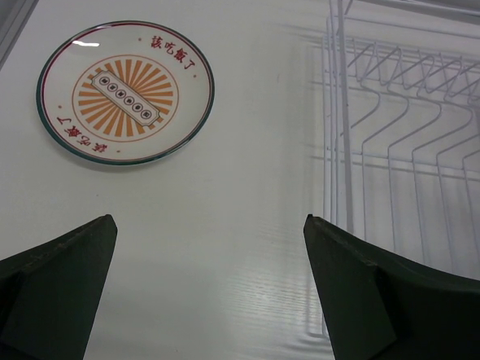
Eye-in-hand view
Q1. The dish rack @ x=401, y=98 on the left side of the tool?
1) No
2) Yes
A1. 1)

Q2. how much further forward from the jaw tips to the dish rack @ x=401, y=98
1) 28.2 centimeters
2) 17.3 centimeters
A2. 1)

